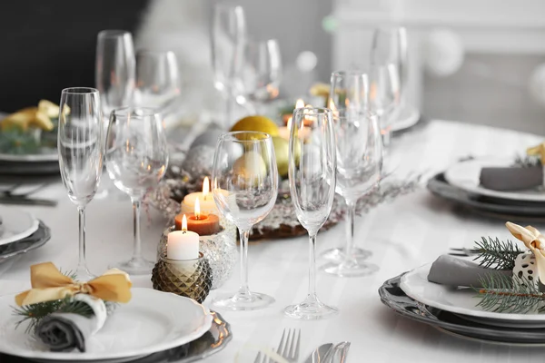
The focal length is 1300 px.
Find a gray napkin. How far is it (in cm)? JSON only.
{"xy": [460, 272], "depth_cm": 142.2}
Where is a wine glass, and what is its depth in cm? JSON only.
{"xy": [312, 191], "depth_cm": 140.3}
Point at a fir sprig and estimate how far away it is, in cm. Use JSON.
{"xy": [496, 253], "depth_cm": 143.8}
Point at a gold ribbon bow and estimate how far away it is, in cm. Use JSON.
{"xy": [69, 287], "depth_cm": 131.3}
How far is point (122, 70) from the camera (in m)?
2.034
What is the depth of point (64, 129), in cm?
150.8
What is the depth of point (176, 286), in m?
1.422
